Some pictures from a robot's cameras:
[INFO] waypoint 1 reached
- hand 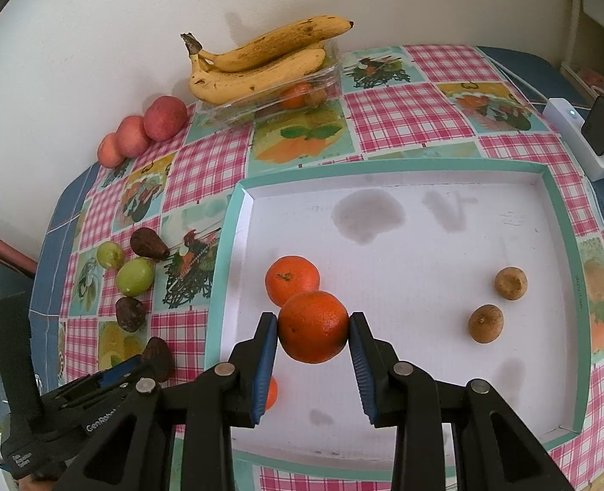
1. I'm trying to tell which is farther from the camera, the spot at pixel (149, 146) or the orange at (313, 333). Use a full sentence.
Comparing the orange at (313, 333) and the spot at pixel (149, 146), the more distant object is the spot at pixel (149, 146).
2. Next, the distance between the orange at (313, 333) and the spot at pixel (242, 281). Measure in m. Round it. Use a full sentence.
The 3D distance between the orange at (313, 333) and the spot at pixel (242, 281) comes to 0.13 m.
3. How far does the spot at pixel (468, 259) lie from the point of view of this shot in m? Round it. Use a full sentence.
The camera is separated from the spot at pixel (468, 259) by 0.17 m.
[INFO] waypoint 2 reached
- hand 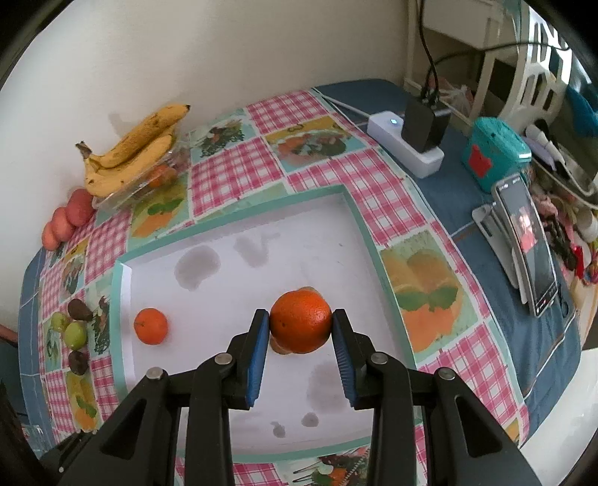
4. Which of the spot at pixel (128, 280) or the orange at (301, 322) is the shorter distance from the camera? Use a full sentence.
Comparing the spot at pixel (128, 280) and the orange at (301, 322), the smaller distance from the camera belongs to the orange at (301, 322).
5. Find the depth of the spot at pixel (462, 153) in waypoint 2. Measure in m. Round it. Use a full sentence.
The camera sees the spot at pixel (462, 153) in waypoint 2 at a depth of 0.27 m.
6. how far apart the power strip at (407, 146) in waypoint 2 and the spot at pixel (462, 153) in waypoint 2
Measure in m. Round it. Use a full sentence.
Going straight from the power strip at (407, 146) in waypoint 2 to the spot at pixel (462, 153) in waypoint 2 covers 0.13 m.
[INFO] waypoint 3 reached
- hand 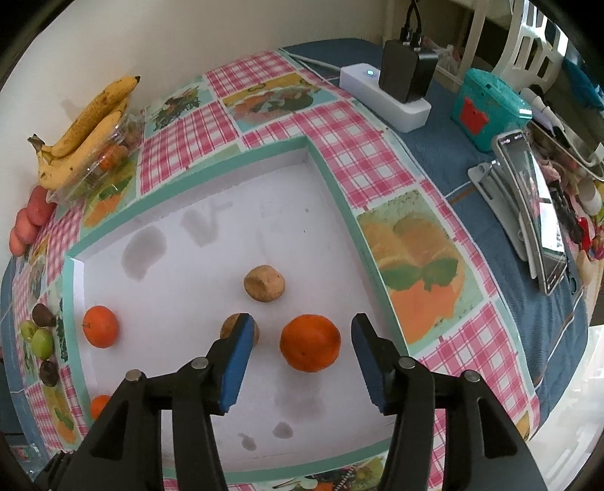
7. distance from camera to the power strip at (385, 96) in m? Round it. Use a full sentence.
The camera is separated from the power strip at (385, 96) by 0.19 m.
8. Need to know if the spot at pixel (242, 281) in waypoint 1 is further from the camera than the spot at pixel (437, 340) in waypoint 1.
yes
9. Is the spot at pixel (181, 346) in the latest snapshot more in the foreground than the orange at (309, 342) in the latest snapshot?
no
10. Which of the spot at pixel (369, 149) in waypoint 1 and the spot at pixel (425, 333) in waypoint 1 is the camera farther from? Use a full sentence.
Between the spot at pixel (369, 149) in waypoint 1 and the spot at pixel (425, 333) in waypoint 1, the greater distance from the camera belongs to the spot at pixel (369, 149) in waypoint 1.
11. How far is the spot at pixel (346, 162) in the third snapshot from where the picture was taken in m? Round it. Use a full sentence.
The distance between the lens and the spot at pixel (346, 162) in the third snapshot is 0.19 m.
